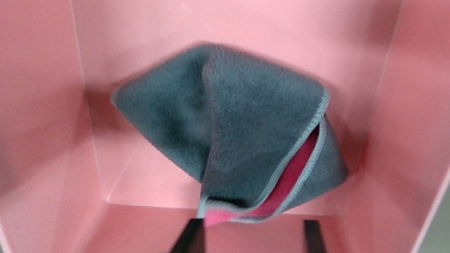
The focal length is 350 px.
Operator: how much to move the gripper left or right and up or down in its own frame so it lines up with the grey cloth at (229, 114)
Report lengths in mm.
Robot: 22 mm to the left, then 49 mm up
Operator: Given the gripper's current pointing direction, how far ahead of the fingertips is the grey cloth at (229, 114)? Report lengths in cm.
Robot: 8.2 cm
